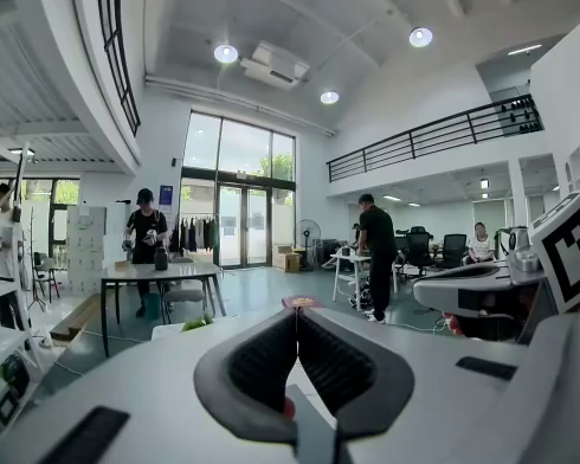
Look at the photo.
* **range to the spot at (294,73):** 3.50 m
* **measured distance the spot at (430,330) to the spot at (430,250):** 2.36 m
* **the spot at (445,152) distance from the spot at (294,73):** 4.08 m
